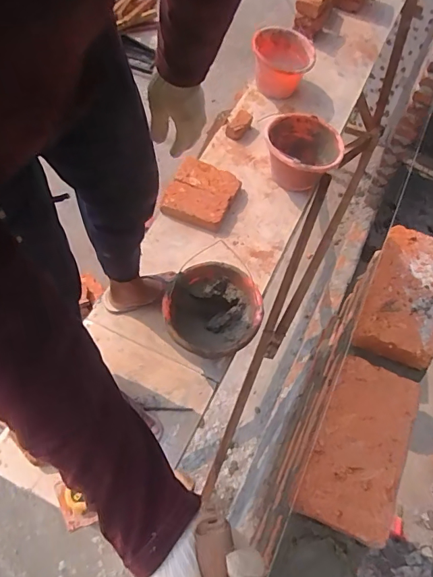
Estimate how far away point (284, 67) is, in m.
1.569
